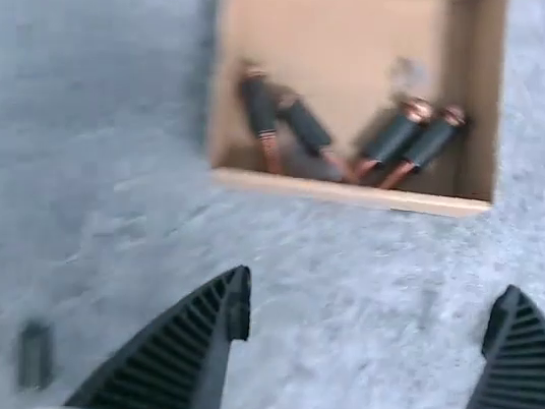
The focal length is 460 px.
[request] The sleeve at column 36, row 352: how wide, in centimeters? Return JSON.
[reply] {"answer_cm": 2.2}
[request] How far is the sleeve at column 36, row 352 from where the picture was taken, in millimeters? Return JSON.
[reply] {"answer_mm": 290}
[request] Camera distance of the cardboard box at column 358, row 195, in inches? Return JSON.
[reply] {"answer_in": 10.0}
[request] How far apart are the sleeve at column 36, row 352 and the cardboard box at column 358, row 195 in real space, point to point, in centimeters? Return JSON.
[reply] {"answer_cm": 22.4}
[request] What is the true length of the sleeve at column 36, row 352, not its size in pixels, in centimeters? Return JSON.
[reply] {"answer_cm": 4.3}
